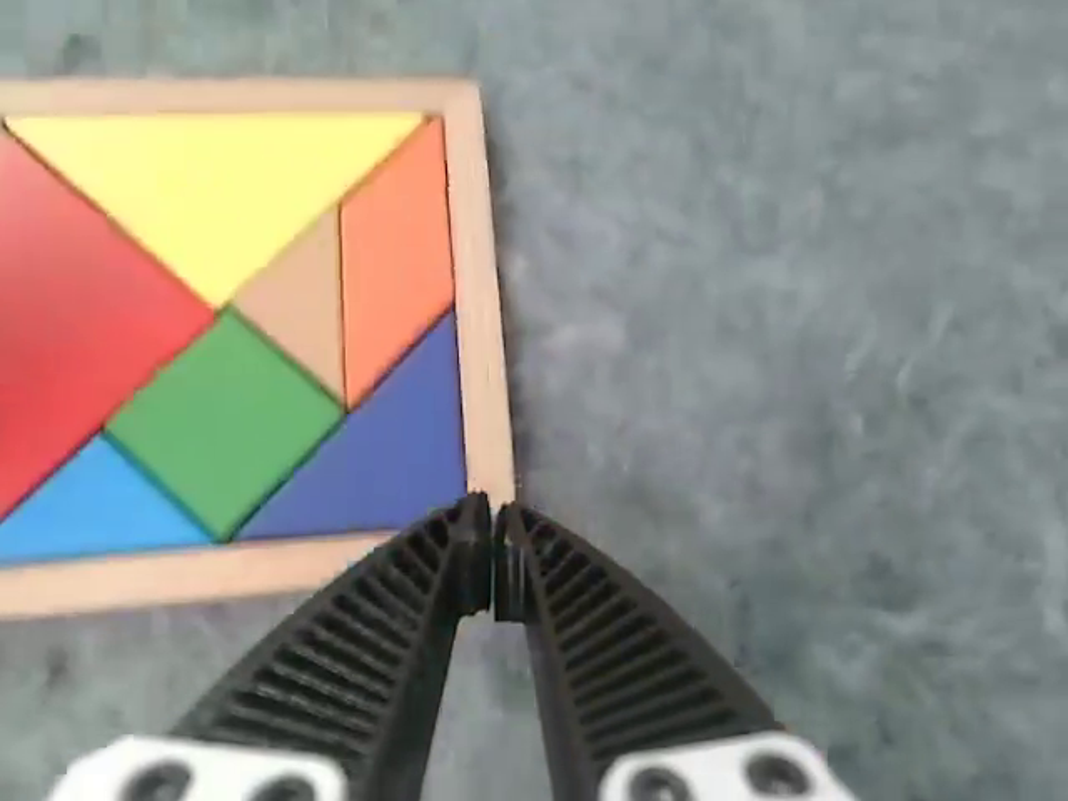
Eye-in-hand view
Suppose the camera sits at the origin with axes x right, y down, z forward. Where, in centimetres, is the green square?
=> (-6.4, 0.5, 16.5)
